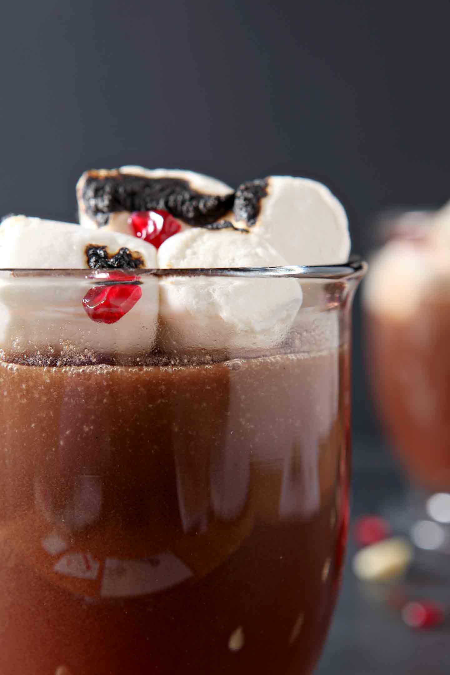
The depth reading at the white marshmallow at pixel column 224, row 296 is 210 millimetres.
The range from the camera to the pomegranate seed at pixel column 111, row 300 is 206 millimetres.
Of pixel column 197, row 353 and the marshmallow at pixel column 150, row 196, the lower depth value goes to pixel column 197, row 353.
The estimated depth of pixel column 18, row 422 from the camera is 212 millimetres.
